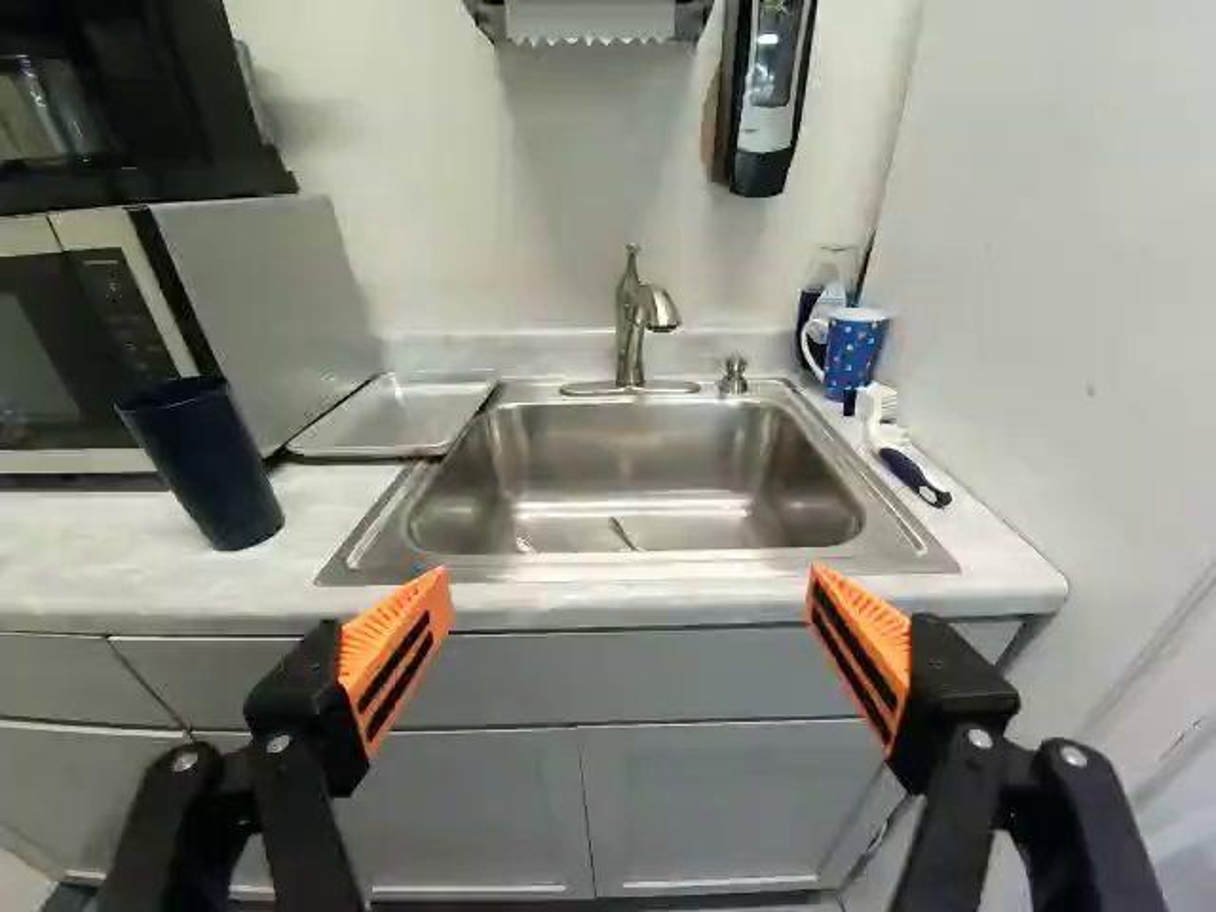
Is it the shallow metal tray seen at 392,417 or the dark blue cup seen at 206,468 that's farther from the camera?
the shallow metal tray
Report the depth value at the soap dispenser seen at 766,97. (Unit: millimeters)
645 mm
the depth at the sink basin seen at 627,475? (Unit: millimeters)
878 mm
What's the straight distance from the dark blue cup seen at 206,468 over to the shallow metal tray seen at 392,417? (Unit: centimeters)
34.0 cm
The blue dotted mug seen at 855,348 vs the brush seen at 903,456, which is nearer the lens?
the brush
